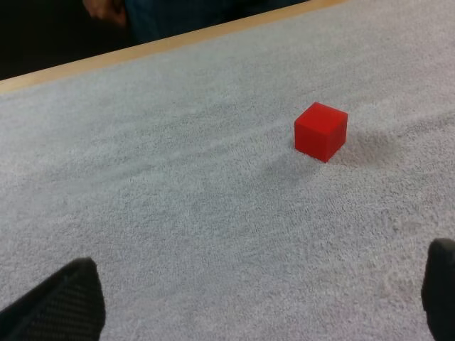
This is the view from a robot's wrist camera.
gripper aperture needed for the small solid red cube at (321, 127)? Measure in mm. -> Probably around 55 mm.
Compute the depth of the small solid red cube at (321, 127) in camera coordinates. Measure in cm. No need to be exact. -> About 41 cm.
